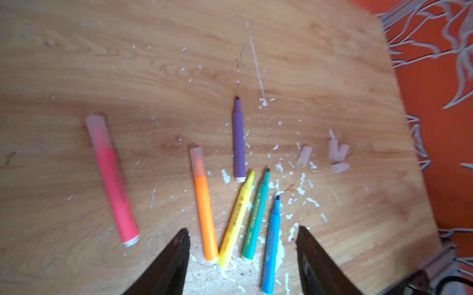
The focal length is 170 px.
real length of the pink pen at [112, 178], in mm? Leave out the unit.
134

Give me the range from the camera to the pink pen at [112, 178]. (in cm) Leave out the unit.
17.2

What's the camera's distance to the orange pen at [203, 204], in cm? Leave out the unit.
20.7

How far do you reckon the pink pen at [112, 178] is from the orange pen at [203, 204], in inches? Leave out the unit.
4.0

